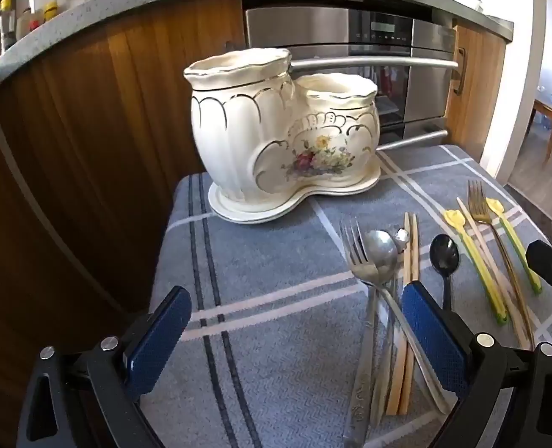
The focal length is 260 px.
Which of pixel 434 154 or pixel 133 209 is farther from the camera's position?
pixel 133 209

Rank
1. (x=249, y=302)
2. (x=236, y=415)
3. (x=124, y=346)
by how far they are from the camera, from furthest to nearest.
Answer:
(x=249, y=302) → (x=236, y=415) → (x=124, y=346)

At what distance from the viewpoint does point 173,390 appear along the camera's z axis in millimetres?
148

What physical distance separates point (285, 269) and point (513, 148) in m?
1.280

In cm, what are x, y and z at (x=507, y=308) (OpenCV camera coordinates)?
(19.9, 7.8, 15.0)

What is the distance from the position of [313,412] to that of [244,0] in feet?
1.798

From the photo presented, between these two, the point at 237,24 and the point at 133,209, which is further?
the point at 133,209

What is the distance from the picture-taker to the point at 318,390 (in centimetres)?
14.4

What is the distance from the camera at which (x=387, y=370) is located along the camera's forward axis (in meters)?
0.146

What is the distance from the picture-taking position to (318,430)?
0.406ft

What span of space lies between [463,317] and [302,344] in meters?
0.131

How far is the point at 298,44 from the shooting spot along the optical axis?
38.5 cm

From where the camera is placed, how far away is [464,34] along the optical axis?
455mm

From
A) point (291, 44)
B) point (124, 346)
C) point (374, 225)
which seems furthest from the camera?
point (291, 44)

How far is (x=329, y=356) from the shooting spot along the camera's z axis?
0.161 m

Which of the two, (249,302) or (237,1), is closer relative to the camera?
(249,302)

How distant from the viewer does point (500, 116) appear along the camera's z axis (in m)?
0.723

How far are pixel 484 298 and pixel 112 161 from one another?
0.546 m

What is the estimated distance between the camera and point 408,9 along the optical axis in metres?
0.456

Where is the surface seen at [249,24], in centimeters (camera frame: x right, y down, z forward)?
(-5.1, -32.1, 33.1)

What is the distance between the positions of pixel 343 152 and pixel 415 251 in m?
0.111

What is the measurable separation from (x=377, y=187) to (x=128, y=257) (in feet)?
1.729

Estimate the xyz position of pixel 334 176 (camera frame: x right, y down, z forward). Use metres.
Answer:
(0.055, -0.046, 0.243)
